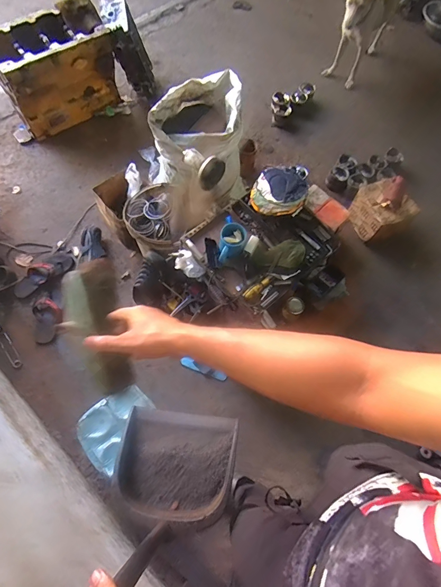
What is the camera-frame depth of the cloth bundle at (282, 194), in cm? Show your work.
Edge pixels: (249, 193), (308, 193)
Actual span parallel to the image plane ≈ 19.7 cm
Span in pixels = 308 - 249 = 59 px
Focal length ≈ 350 px
Depth = focal length × actual span / span in pixels = 350 × 19.7 / 59 = 116.9 cm
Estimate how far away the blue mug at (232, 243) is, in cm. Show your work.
Edge pixels: (231, 221), (224, 263)
Actual span parallel to the image plane ≈ 13.9 cm
Span in pixels = √((231 - 224)² + (263 - 221)²) = 43 px
Depth = focal length × actual span / span in pixels = 350 × 13.9 / 43 = 113.1 cm
